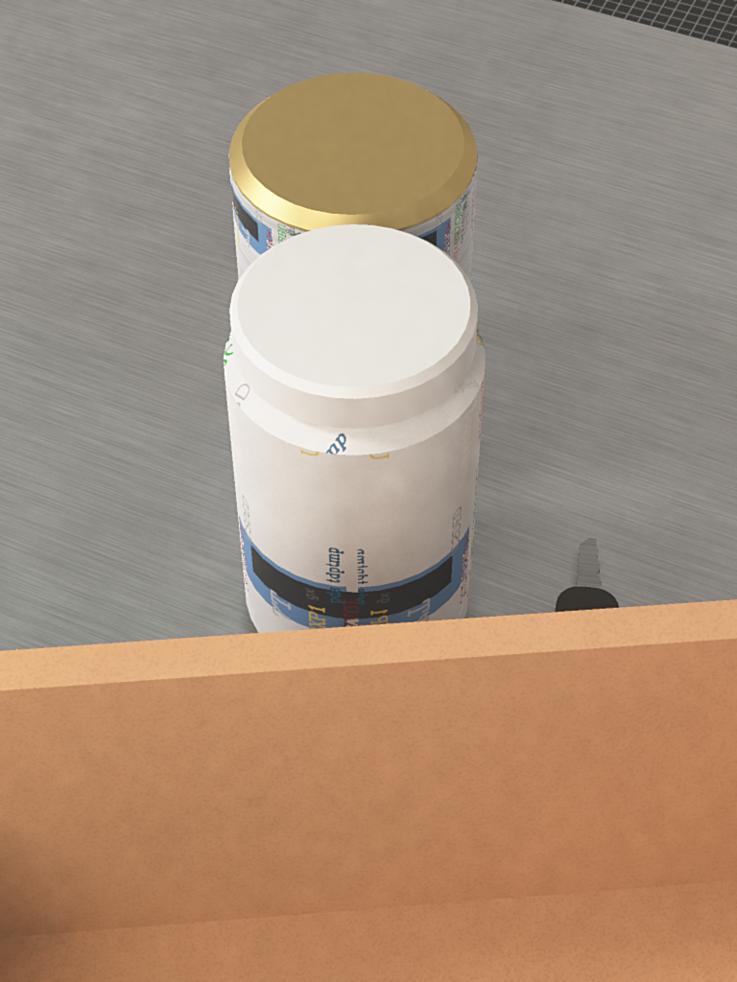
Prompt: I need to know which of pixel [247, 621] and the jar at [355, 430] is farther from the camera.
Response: Pixel [247, 621]

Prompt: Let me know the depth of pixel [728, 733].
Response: 0.428 m

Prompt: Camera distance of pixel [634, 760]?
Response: 0.434 m

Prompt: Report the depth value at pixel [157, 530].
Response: 0.572 m

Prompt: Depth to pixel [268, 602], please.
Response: 0.517 m

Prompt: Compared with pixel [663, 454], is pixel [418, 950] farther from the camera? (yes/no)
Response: No

